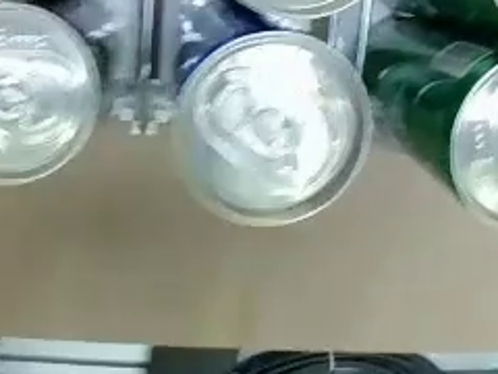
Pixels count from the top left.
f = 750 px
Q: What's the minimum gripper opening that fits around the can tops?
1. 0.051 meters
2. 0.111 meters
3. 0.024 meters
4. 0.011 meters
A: 1
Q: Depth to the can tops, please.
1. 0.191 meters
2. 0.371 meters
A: 1
